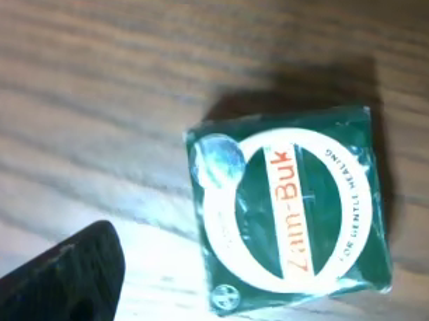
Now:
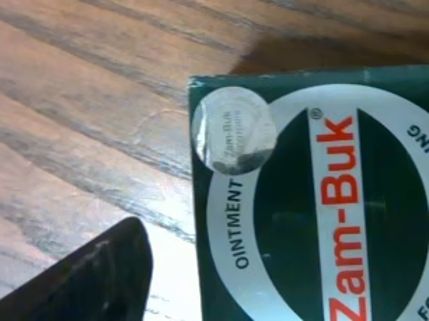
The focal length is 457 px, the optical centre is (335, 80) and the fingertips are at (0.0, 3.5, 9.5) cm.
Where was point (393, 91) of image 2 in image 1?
[313, 130]
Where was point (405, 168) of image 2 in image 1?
[325, 175]
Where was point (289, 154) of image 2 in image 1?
[254, 173]
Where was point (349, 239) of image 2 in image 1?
[294, 220]
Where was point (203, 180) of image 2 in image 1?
[199, 194]
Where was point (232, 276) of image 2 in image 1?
[223, 253]
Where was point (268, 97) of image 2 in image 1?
[237, 138]
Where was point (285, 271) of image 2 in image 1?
[257, 245]
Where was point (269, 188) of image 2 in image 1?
[243, 195]
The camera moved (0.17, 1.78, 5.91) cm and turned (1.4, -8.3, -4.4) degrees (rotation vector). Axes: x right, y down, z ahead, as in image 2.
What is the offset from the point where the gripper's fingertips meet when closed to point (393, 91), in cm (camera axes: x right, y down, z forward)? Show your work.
Same point in image 1: (313, 130)
Lens distortion: small
With the camera's turn undone = (313, 130) rotated by (-1.4, 8.3, 4.4) degrees = (375, 142)
Shift in y = 142 - 91 = 51 px
Pixels from centre = 142 - 80 = 62 px
Depth = (focal length · move down - pixels from centre · move ahead) / shift = (457 · 1.78 - 62 · 5.91) / 51 = (813.46 - 366.42) / 51 = 447.04 / 51 = 8.8 cm
Right of the camera = (x - centre x) · depth / focal length = (393 - 335) · 8.8 / 457 = 1.1 cm
Down from the camera = (y - centre y) · depth / focal length = (91 - 80) · 8.8 / 457 = 0.2 cm
From the fingertips = (right, down, depth) - fingertips = (1.1, 0.2, 8.8) - (0.0, 3.5, 9.5) = (1.1, -3.3, -0.7) cm
Between the fingers? no
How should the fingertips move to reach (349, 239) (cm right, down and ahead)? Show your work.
Same point in image 1: (294, 220)
Lens distortion: small
With the camera's turn undone = (294, 220) rotated by (-1.4, 8.3, 4.4) degrees = (349, 231)
Shift in y = 231 - 239 = -8 px, too small to triangulate
Estimated depth ≈ 9.0 cm
Right of the camera = (x - centre x) · depth / focal length = (349 - 335) · 9.0 / 457 = 0.3 cm
Down from the camera = (y - centre y) · depth / focal length = (239 - 80) · 9.0 / 457 = 3.1 cm
From the fingertips = (right, down, depth) - fingertips = (0.3, 3.1, 9.0) - (0.0, 3.5, 9.5) = (0.3, -0.4, -0.5) cm
Between the fingers? yes
